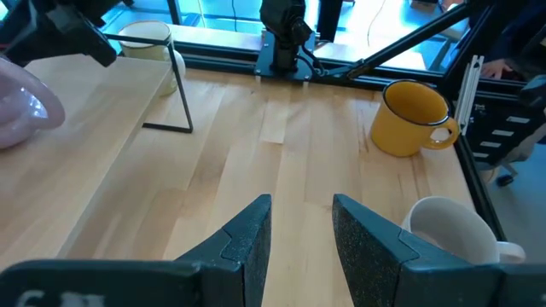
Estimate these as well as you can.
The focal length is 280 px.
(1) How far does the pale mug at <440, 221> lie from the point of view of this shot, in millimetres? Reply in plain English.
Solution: The distance from the camera to the pale mug at <440, 221> comes out to 370 mm.
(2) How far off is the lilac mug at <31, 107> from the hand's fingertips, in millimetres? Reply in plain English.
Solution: Straight-line range from the fingertips to the lilac mug at <31, 107>: 336 mm.
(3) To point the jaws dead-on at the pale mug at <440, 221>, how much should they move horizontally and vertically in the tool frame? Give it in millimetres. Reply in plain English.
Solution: In the tool frame, pointing the fingers straight at the pale mug at <440, 221> calls for a shift of 212 mm right and 153 mm down.
